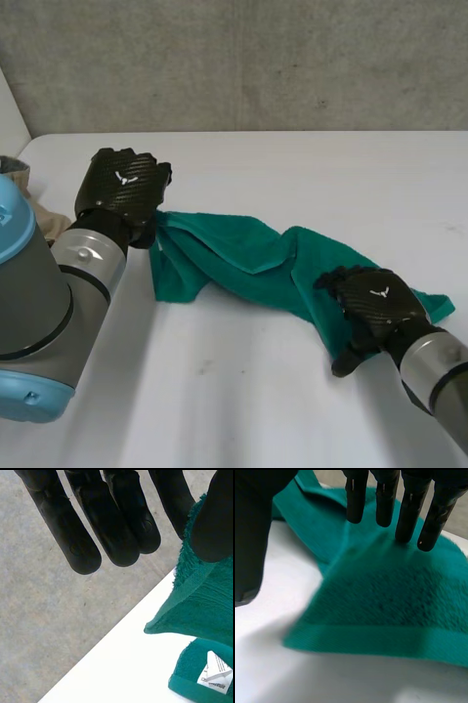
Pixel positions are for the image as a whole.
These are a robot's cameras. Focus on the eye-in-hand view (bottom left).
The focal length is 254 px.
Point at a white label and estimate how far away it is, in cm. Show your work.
Location: (216, 672)
Endpoints: (211, 687), (222, 660)
Size in the image = √((222 - 211)² + (687 - 660)²) = 29 px
Real size ≈ 3.5 cm
Depth = focal length · real size / size in the image = 254 · 3.5 / 29 = 30.7 cm
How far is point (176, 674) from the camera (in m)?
0.335
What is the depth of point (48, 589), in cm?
62.8
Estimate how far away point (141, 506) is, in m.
0.139
